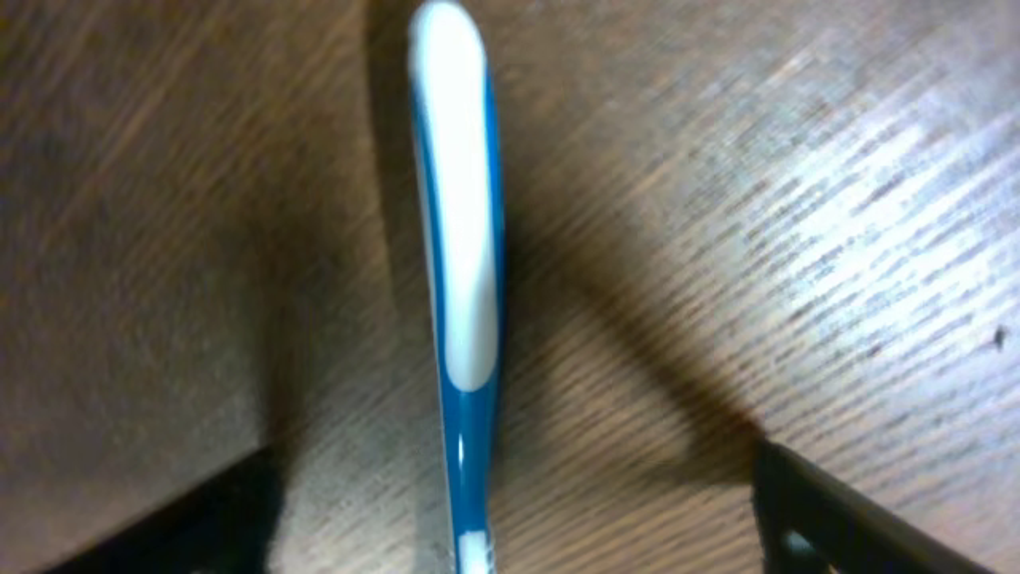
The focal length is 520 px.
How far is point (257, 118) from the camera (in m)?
0.069
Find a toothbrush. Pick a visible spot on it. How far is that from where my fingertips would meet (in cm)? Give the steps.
Where the fingertips would meet: pixel (504, 475), depth ≈ 9.5 cm
Toothbrush: pixel (451, 80), depth ≈ 6.1 cm
Ahead = object depth − fingertip depth = 6.1 − 9.5 = -3.4 cm
Right of the fingertips ≈ -0.6 cm
Down from the fingertips ≈ -5.9 cm
Distance = √(ahead² + right² + down²) = √((-3.4)² + (-0.6)² + (-5.9)²) = 6.8 cm
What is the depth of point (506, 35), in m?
0.065
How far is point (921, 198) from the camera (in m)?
0.074
